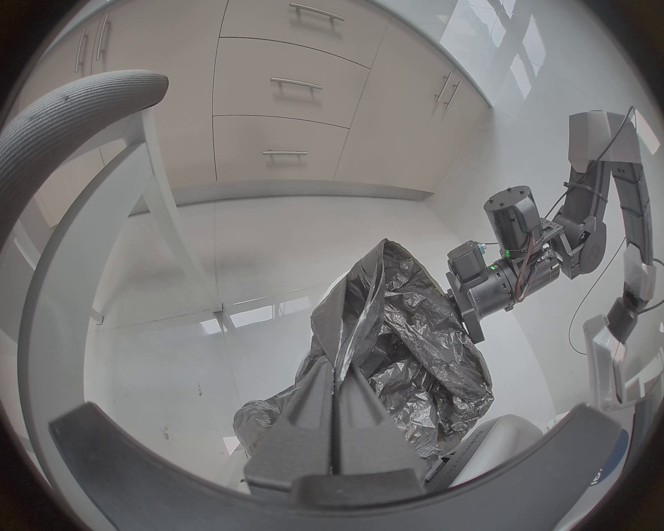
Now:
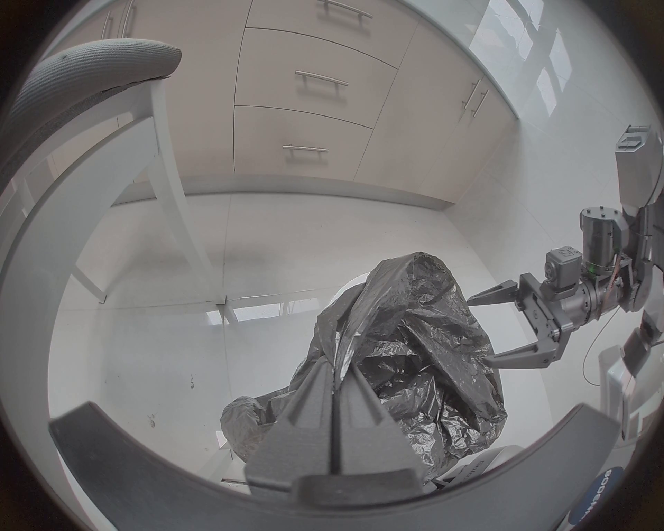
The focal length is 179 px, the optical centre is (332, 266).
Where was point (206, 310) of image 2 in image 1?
[203, 320]
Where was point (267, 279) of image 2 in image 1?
[259, 283]
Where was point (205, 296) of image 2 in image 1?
[202, 306]
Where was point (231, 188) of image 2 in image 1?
[215, 196]
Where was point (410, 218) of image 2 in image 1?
[391, 211]
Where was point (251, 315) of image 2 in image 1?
[247, 320]
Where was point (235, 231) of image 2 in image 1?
[223, 239]
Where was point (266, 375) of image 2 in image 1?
[269, 374]
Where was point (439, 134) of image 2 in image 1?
[413, 128]
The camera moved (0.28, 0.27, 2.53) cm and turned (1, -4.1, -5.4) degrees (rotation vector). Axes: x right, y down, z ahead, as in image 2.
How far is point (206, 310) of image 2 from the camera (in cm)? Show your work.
In image 1: (203, 320)
Lens distortion: too large to triangulate
Depth ≈ 36.4 cm
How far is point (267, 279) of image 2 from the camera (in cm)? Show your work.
In image 1: (259, 283)
Lens distortion: small
With the camera's turn undone = (259, 283) rotated by (-1, 4.1, 5.4) degrees = (272, 279)
Parallax in x = 272 - 267 = 5 px, too small to triangulate
Depth ≈ 46.0 cm
